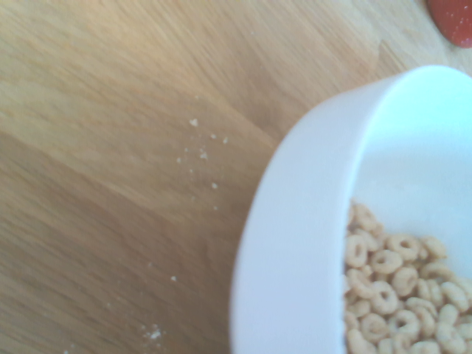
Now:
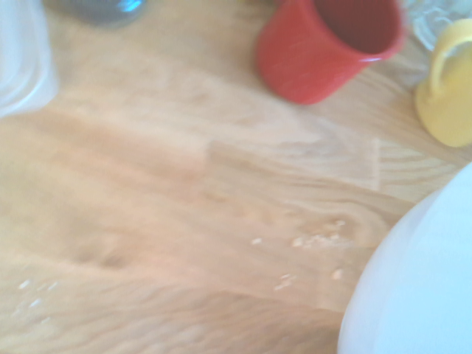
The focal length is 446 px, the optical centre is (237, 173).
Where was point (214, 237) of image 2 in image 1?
hidden
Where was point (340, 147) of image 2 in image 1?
out of view
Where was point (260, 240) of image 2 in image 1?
hidden
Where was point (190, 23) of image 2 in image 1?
out of view
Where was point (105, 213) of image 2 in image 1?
[286, 72]
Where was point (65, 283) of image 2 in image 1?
[237, 144]
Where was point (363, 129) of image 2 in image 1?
out of view
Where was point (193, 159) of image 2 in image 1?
[368, 51]
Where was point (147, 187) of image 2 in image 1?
[327, 61]
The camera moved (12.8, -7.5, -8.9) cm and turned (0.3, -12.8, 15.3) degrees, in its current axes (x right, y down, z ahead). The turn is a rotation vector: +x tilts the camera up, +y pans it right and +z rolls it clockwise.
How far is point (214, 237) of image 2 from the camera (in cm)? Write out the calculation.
In image 1: hidden, so can't triangulate
Depth ≈ 29.2 cm
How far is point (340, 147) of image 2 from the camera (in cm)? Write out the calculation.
In image 1: out of view, so can't triangulate
Depth ≈ 36.2 cm
